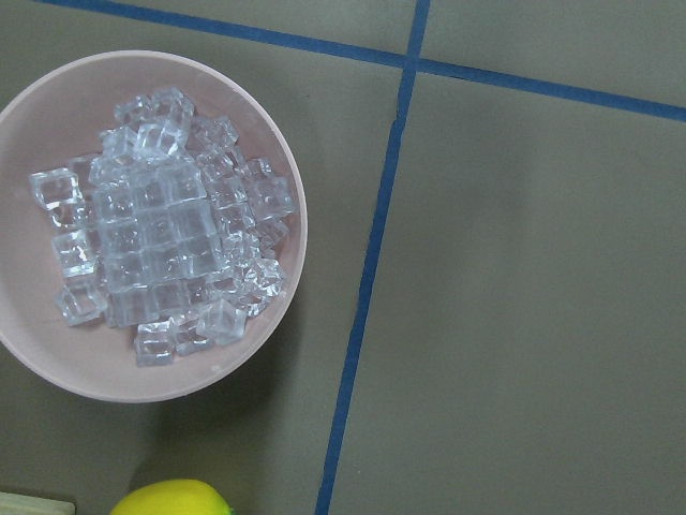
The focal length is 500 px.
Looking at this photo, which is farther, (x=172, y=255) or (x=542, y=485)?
(x=542, y=485)

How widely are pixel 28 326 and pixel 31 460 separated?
14.8 cm

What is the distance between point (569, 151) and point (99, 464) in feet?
1.413

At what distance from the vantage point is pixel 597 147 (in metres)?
0.371

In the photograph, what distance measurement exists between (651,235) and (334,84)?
263 mm

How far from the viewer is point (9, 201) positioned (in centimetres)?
31.2

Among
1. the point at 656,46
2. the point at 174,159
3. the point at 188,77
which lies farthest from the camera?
the point at 656,46

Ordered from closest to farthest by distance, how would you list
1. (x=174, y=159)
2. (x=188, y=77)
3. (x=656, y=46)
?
(x=188, y=77) → (x=174, y=159) → (x=656, y=46)

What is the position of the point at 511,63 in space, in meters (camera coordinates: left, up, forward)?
(-0.126, 0.144, 0.372)

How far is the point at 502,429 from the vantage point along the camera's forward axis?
374 mm

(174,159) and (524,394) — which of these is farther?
(524,394)

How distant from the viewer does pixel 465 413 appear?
37.5cm

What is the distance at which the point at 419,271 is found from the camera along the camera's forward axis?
375 mm

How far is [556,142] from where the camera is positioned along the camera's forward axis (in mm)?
372

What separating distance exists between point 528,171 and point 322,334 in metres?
0.199

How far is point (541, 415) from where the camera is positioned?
373 millimetres

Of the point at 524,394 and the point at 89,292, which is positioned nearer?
the point at 89,292

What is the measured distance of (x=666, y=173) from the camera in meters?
0.370

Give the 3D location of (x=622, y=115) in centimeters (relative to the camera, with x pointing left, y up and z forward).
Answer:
(-20.8, 10.5, 37.0)

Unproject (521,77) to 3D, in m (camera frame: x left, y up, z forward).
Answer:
(-0.133, 0.134, 0.372)

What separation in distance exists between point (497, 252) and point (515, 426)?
0.132 m

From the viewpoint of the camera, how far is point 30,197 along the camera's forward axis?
32.5cm

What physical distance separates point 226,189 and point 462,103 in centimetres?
18.7
